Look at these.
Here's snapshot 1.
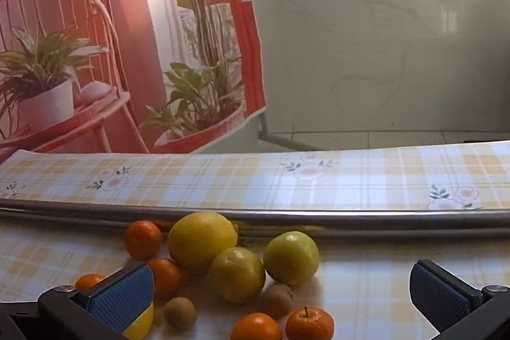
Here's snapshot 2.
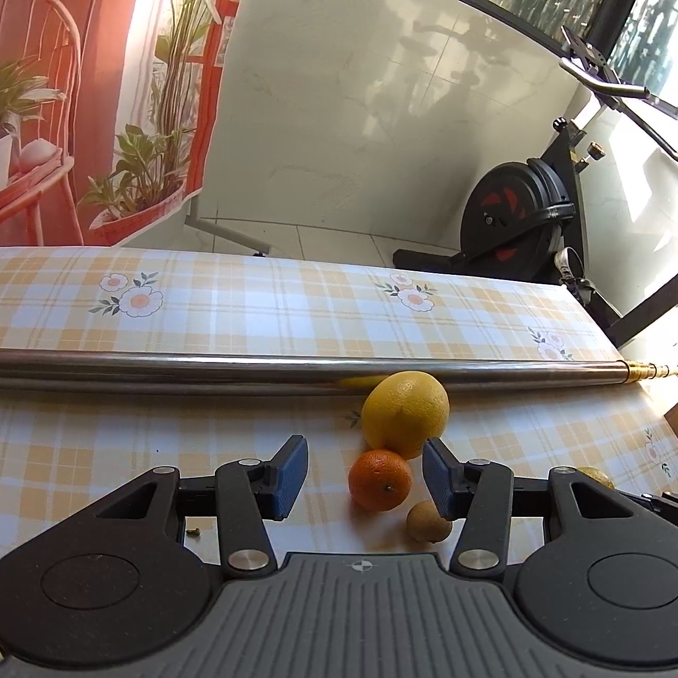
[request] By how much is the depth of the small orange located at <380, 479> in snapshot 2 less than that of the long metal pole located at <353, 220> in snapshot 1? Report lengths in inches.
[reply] 5.7 in
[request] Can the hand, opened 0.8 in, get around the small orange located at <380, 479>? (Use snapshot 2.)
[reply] no
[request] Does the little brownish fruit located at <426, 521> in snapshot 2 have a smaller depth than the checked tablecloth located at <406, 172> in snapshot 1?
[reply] yes
